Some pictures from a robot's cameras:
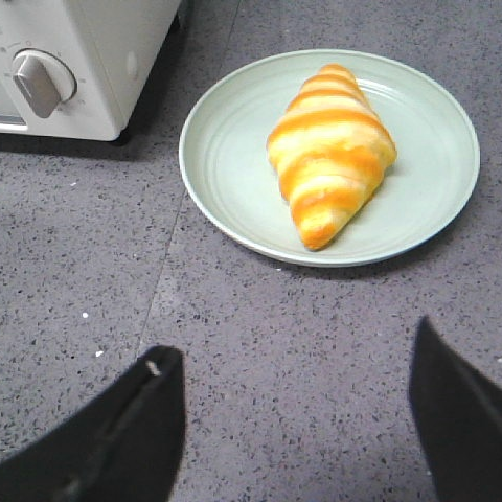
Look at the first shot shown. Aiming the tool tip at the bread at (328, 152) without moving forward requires 0.9 inches to the right and 0.4 inches up.
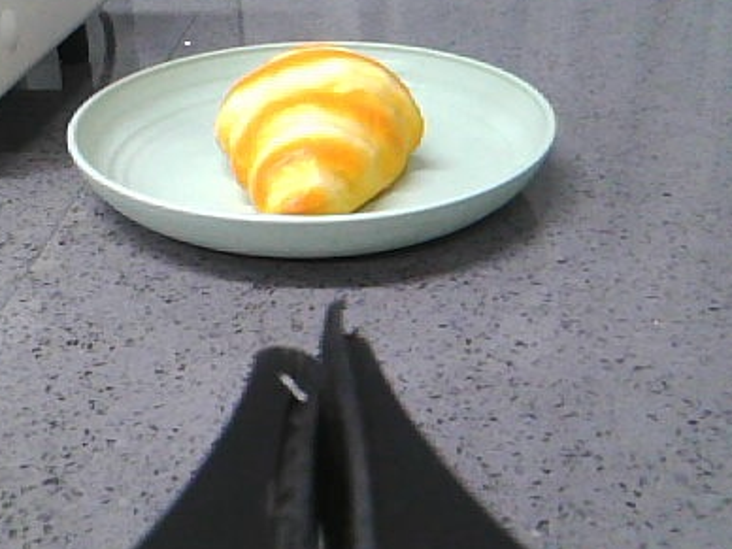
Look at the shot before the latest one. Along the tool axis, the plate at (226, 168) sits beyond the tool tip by 10.1 inches.
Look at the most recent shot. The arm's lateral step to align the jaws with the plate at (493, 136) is 3.1 inches to the right.
